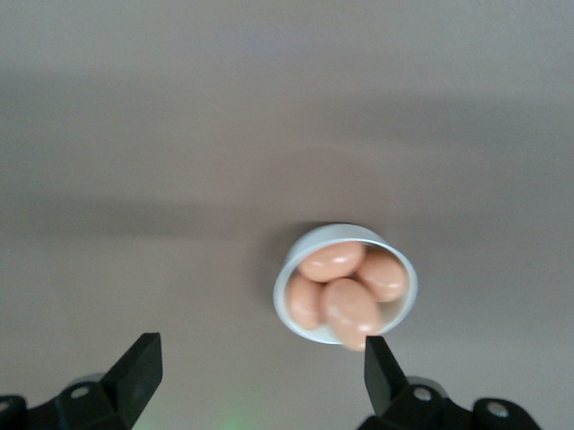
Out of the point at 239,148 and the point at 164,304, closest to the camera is the point at 239,148.
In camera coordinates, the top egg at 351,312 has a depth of 27.5 centimeters.
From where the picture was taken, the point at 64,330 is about 36.9 centimeters away.
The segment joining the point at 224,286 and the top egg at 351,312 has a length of 13.5 centimeters.
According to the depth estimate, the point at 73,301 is 35.1 centimeters from the camera.
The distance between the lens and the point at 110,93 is 25.8 centimeters.
